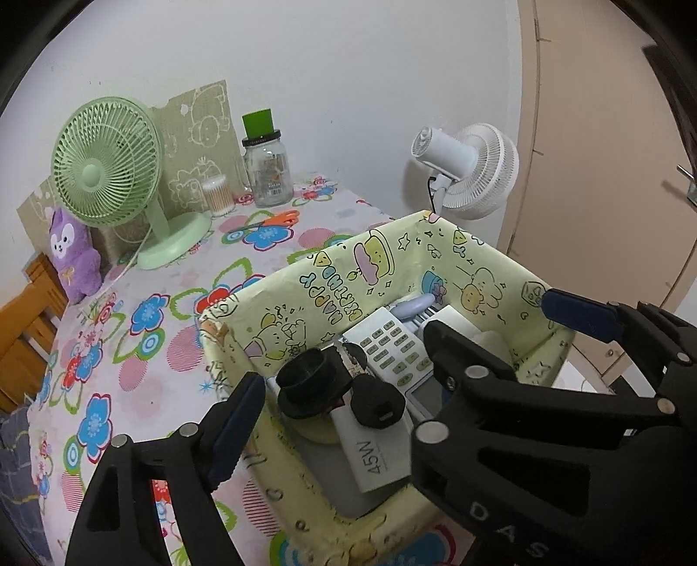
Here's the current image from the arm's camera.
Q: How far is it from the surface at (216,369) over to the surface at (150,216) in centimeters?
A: 43.2 cm.
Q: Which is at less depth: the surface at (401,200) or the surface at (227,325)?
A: The surface at (227,325).
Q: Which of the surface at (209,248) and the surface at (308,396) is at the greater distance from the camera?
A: The surface at (209,248).
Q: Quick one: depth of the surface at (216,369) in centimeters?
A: 12.0 cm.
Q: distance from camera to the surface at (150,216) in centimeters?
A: 36.7 cm.
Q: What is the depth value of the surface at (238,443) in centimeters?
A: 7.3 cm.
